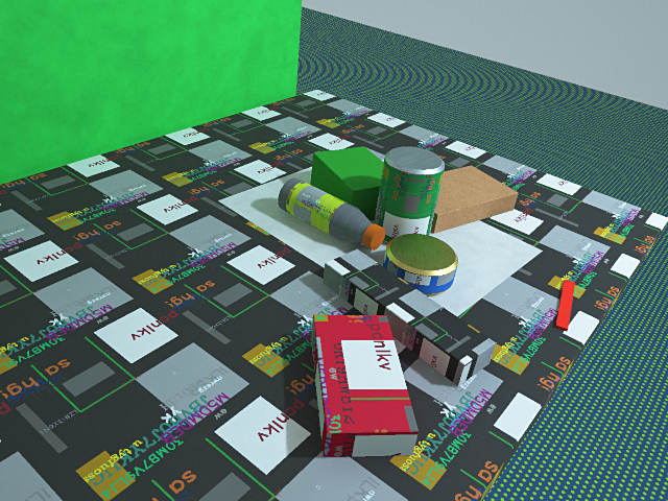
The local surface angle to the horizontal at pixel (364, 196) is 90°.
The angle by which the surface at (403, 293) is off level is 0°.
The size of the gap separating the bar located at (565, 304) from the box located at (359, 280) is 11.0 centimetres.
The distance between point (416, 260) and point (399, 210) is 8.2 centimetres.
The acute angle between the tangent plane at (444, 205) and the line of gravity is 90°.
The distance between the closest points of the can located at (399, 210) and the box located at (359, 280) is 7.3 centimetres.
